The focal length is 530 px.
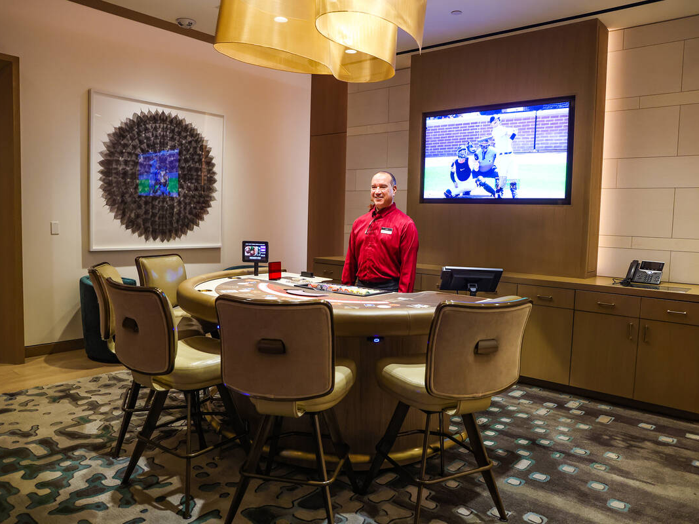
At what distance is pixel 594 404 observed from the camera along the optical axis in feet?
13.3

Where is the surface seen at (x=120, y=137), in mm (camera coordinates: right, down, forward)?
(-2267, -1235, 5291)

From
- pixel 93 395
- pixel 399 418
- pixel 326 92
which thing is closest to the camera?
pixel 399 418

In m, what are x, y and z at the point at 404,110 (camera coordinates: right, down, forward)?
(0.60, -1.65, 5.76)

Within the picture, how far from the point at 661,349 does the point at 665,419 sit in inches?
19.7

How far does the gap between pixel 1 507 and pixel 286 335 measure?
160cm

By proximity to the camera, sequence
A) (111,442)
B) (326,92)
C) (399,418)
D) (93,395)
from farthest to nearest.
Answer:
1. (326,92)
2. (93,395)
3. (111,442)
4. (399,418)

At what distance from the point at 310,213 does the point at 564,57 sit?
346 cm

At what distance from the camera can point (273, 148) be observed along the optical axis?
6.76 m

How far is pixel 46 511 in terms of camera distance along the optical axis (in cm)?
240

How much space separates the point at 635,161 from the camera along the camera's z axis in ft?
14.7

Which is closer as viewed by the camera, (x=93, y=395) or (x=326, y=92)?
(x=93, y=395)

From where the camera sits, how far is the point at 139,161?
17.9 feet

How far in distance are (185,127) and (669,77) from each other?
4.65 m

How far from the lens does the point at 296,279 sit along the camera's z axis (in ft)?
12.0

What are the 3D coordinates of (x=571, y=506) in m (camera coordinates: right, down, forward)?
(1.06, 1.17, 2.52)

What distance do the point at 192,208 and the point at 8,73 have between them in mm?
2071

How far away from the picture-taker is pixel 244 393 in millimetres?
2158

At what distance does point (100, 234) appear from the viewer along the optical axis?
5216 mm

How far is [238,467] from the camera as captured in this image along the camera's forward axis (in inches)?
112

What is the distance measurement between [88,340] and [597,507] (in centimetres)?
426

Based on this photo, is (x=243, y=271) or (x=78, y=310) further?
(x=78, y=310)
